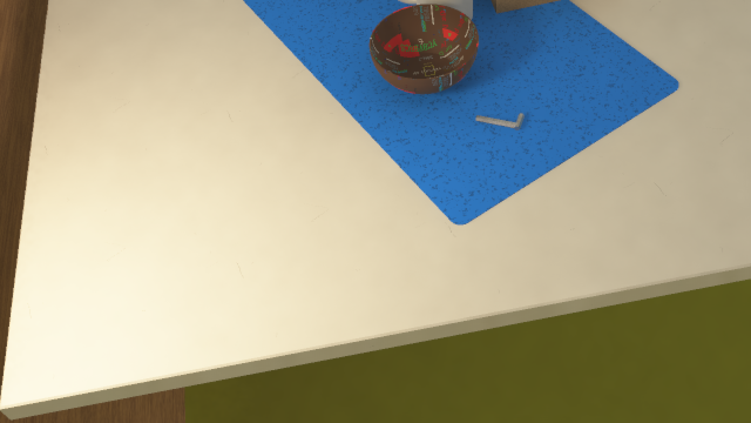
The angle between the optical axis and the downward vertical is 37°.
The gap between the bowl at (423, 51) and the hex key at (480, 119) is 4.3 cm.
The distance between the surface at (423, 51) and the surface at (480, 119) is 12.9 cm.
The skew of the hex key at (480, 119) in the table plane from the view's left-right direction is 20°.
